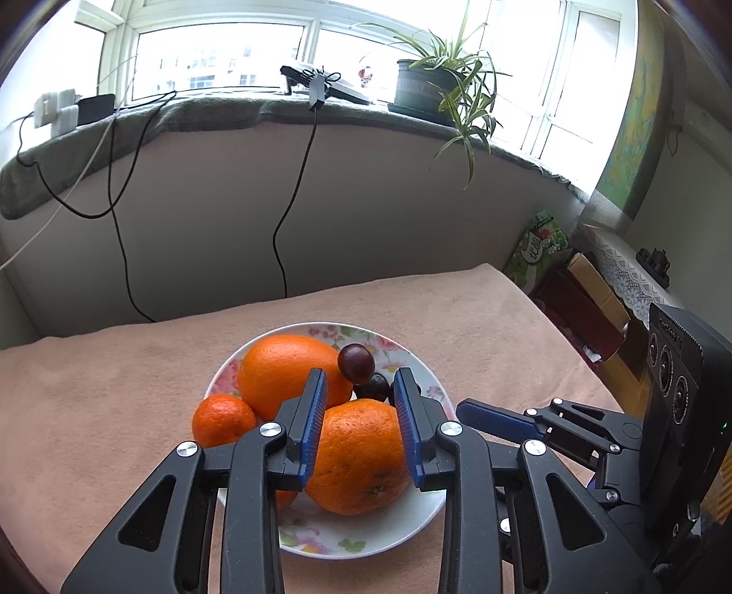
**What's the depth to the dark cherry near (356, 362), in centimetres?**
15.8 centimetres

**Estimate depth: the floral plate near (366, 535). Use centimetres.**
12.4 centimetres

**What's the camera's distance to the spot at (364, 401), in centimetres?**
15.0 centimetres

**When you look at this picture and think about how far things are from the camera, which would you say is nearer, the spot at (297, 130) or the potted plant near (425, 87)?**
The spot at (297, 130)

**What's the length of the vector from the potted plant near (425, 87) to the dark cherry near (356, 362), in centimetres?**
47.7 centimetres

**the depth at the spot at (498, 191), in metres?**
0.548 metres

